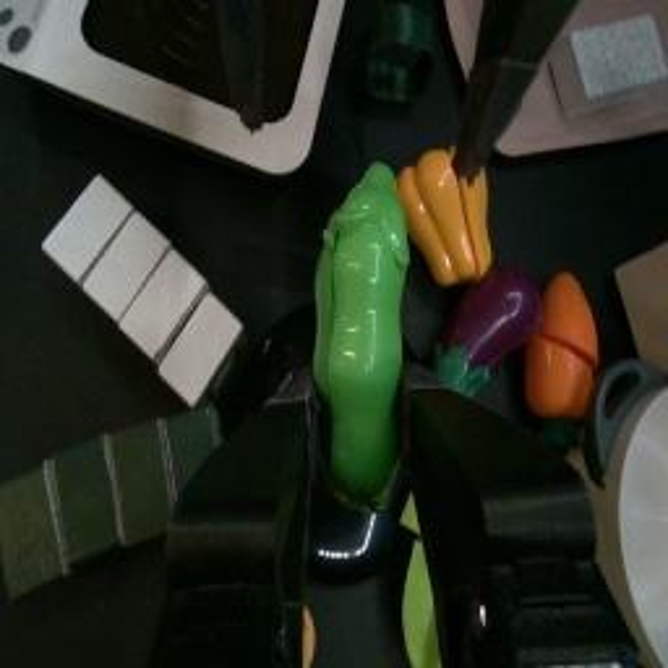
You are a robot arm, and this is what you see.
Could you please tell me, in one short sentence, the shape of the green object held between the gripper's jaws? It is long and rounded, with a narrower tip at the top.
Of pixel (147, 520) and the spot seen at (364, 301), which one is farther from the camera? pixel (147, 520)
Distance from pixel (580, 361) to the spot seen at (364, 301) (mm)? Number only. 170
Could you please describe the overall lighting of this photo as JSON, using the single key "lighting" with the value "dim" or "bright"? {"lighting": "dim"}
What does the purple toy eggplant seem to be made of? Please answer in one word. Plastic
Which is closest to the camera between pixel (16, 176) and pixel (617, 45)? pixel (16, 176)
